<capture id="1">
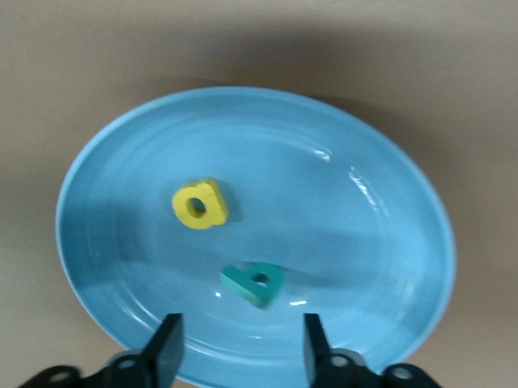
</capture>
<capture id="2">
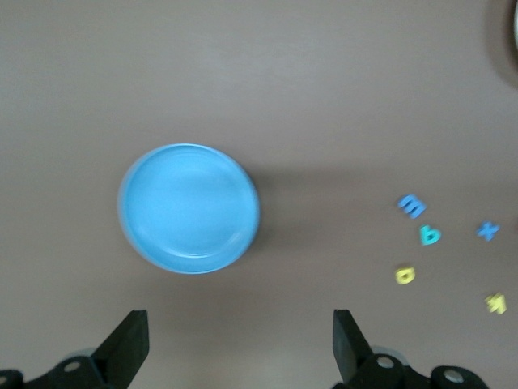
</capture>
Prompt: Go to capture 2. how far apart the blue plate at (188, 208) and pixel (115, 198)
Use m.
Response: Approximately 0.112 m.

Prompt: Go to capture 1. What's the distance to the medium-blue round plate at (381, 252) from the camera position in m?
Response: It's 0.172 m away.

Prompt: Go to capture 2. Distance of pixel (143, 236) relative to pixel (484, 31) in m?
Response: ~0.559 m

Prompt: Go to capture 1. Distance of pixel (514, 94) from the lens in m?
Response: I'd estimate 0.138 m.

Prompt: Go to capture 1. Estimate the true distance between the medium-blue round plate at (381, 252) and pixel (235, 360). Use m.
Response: ~0.123 m

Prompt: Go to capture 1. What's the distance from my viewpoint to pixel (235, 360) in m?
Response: Estimated at 0.220 m.

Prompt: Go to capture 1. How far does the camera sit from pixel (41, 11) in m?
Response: Roughly 0.145 m from the viewpoint.

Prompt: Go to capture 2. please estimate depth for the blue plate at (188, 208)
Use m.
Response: I'd say 0.472 m.

